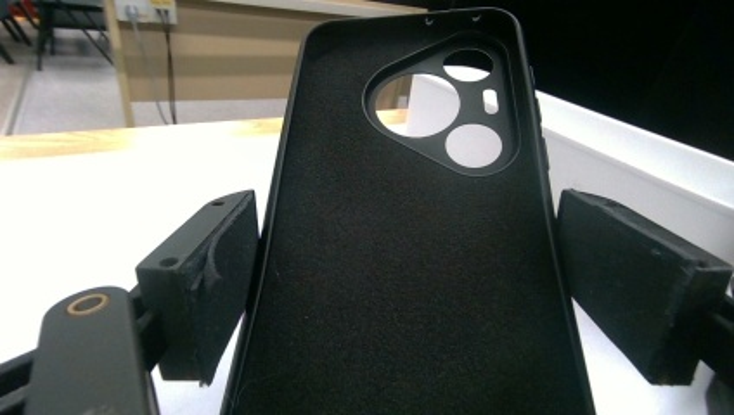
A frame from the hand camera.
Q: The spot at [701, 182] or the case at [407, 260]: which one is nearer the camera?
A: The case at [407, 260]
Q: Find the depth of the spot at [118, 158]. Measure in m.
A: 0.320 meters
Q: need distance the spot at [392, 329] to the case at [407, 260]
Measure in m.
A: 0.018 meters
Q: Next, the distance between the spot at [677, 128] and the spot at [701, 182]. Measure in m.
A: 0.823 meters
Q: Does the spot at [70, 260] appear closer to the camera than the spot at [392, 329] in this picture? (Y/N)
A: N
